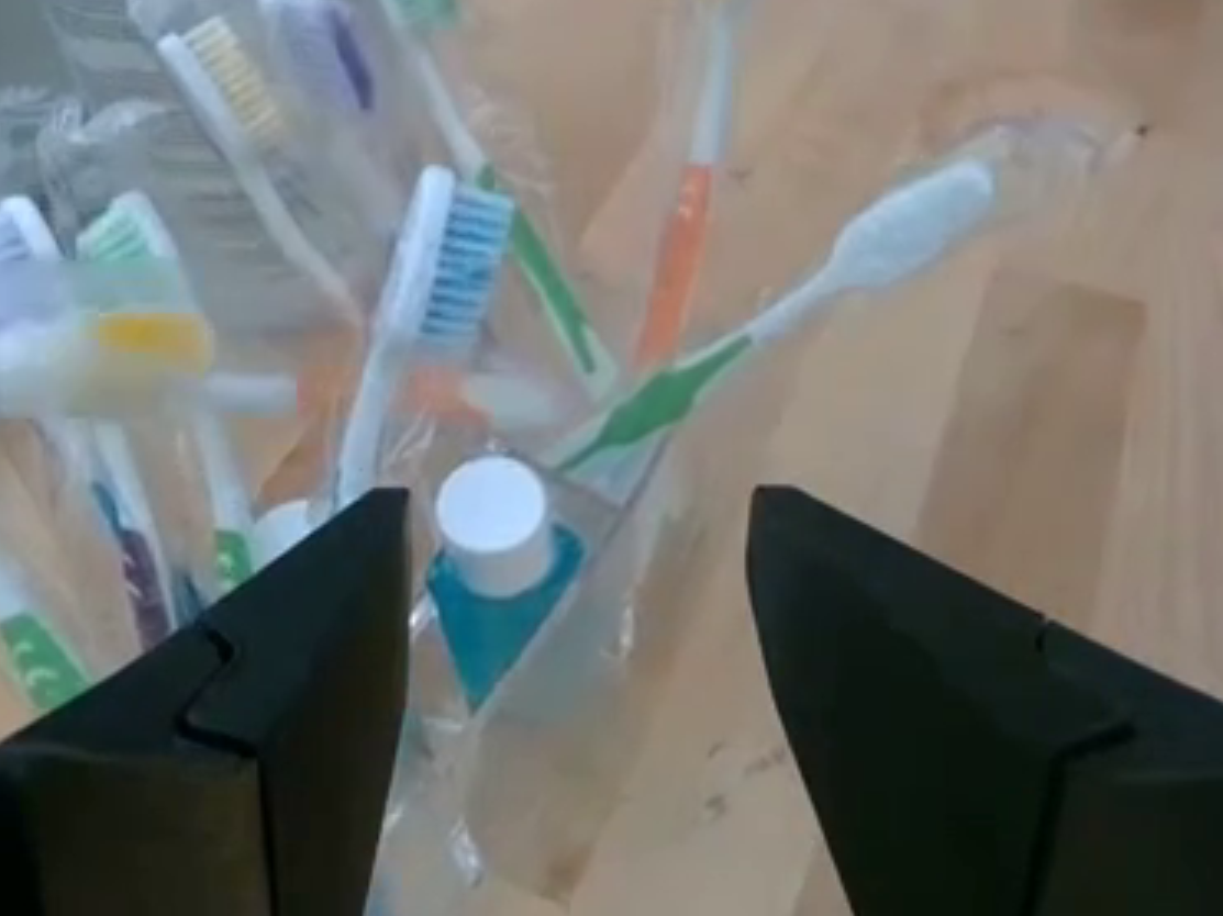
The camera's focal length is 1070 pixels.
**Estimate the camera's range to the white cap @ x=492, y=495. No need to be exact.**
approx. 9 inches

